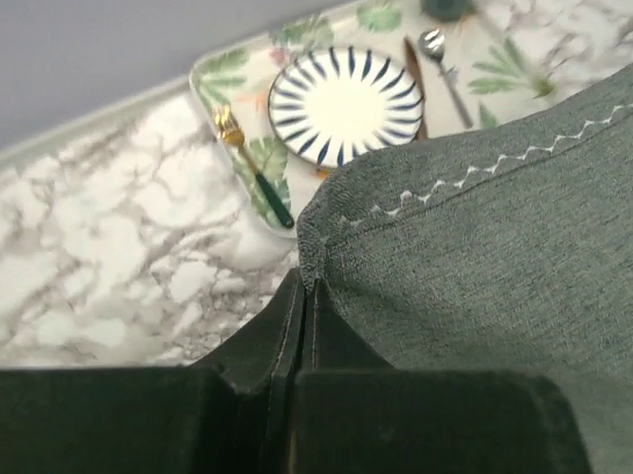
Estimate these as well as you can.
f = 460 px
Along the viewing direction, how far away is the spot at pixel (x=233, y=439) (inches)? ~1.9 inches
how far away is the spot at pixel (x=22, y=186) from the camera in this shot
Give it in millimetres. ~568 millimetres
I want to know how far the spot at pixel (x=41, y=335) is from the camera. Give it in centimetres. ~49.6 centimetres
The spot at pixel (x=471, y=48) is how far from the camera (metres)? ~0.656 metres
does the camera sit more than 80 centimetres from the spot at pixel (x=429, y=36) no
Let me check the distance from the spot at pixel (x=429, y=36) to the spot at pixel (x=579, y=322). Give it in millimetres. ~558 millimetres
